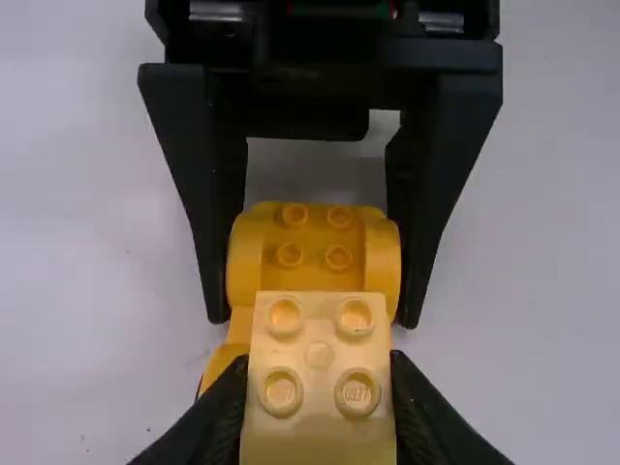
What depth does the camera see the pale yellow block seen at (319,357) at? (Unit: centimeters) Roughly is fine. 8 centimeters
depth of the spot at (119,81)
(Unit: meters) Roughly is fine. 0.21 meters
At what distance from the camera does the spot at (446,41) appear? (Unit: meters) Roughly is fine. 0.10 meters
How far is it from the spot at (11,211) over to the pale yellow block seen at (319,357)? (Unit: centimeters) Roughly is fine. 16 centimeters
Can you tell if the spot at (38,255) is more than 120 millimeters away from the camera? Yes
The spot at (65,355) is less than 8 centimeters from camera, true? No
